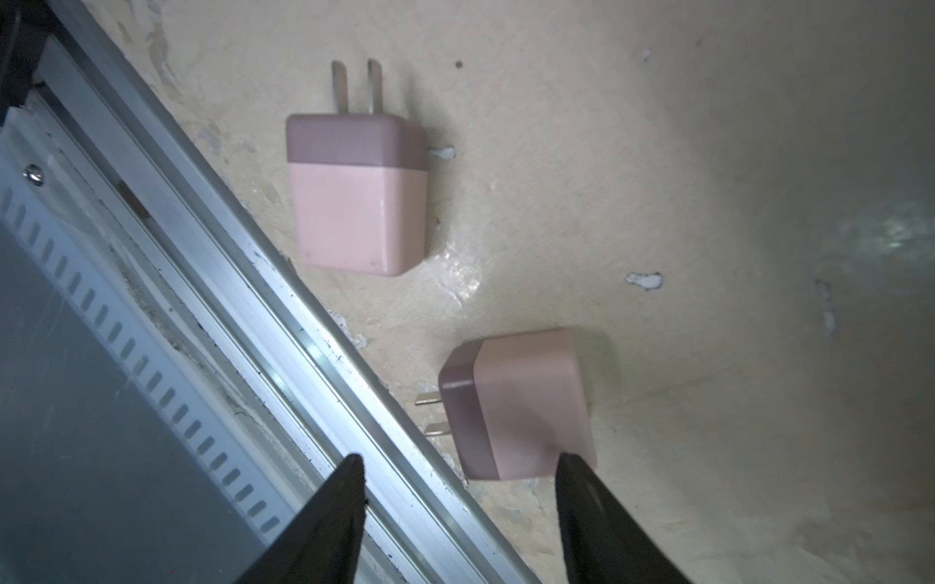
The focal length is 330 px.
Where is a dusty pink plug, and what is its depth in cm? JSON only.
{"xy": [358, 156], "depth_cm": 9.8}
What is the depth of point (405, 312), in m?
0.14
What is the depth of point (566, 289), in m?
0.12
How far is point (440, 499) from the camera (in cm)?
15.6
